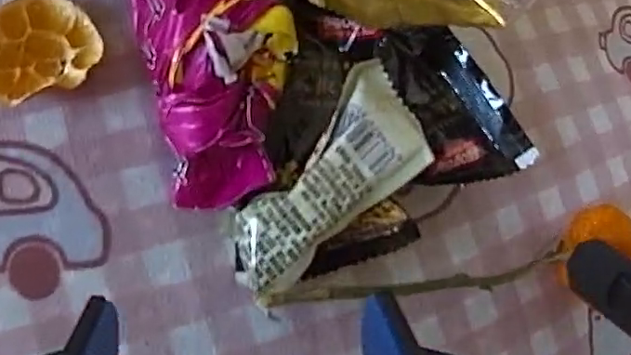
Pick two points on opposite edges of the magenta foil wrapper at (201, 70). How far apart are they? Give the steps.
Physical size ≈ 4.1 cm
Edges: (151, 82), (295, 49)
Size in the image = sqrt((295 - 151)^2 + (82 - 49)^2) = 148 px
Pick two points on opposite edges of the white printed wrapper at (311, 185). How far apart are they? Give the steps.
Physical size ≈ 6.4 cm
Edges: (235, 254), (403, 104)
Size in the image = sqrt((403 - 235)^2 + (254 - 104)^2) = 225 px
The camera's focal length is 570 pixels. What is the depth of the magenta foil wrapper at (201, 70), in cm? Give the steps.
Depth = focal length * physical size / size in the image = 570 * 4.1 / 148 = 15.8 cm
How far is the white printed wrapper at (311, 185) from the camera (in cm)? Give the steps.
Depth = focal length * physical size / size in the image = 570 * 6.4 / 225 = 16.2 cm
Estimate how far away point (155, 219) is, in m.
0.17
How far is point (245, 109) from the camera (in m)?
0.15
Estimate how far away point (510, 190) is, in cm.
19.6
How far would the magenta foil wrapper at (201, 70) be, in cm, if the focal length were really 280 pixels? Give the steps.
Depth = focal length * physical size / size in the image = 280 * 4.1 / 148 = 7.8 cm
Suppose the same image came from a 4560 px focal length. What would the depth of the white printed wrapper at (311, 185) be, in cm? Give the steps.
Depth = focal length * physical size / size in the image = 4560 * 6.4 / 225 = 129.7 cm
